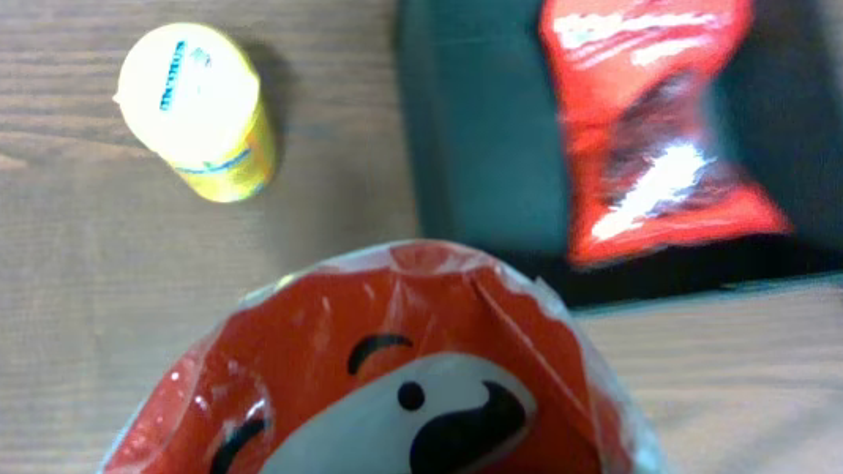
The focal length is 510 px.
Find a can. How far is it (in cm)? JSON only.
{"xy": [187, 97], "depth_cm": 21.1}
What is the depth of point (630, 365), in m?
0.292
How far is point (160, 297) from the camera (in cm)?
28.8
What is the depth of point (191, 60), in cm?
21.2
